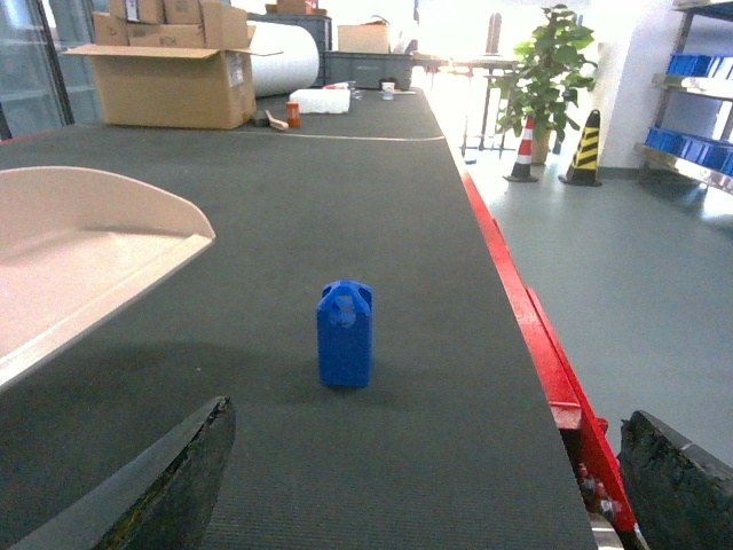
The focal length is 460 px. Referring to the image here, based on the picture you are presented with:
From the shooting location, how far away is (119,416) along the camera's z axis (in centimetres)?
38.4

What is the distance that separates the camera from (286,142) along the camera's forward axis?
1380 mm

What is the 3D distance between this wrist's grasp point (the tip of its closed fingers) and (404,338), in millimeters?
393

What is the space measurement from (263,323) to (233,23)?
4.515ft

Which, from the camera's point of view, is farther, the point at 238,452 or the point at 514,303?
the point at 514,303

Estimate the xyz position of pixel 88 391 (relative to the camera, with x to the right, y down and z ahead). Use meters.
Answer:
(-0.260, 0.096, 0.410)

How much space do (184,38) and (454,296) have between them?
1372 millimetres

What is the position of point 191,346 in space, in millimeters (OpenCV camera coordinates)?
(-191, 63, 471)

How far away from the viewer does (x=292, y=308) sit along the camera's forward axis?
0.54 m

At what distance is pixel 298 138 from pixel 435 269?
0.98m

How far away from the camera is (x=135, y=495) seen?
0.07 m

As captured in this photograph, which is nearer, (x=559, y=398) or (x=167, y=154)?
(x=559, y=398)

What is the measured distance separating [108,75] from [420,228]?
51.91 inches

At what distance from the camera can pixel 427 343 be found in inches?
19.09

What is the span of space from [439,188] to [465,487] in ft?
2.52

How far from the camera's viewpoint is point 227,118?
4.987ft

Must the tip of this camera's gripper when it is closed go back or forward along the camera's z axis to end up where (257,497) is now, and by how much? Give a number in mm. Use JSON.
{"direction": "forward", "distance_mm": 218}

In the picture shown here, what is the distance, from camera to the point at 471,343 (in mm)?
488

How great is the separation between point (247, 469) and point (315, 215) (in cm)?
56.3

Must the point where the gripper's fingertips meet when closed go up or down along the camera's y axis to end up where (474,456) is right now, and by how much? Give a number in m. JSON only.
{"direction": "down", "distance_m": 0.110}

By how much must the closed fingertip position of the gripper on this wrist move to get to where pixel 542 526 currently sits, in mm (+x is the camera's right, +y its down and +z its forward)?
(102, 139, 204)

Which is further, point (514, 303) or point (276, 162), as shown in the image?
point (276, 162)

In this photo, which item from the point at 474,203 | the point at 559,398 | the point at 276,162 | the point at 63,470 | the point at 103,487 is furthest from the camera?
the point at 276,162

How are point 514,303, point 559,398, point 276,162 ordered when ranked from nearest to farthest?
point 559,398, point 514,303, point 276,162

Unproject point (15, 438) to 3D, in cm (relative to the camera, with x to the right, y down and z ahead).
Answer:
(-28.7, 12.2, 36.0)

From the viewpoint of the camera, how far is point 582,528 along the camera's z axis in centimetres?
30.5

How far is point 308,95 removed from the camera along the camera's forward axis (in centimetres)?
192.3
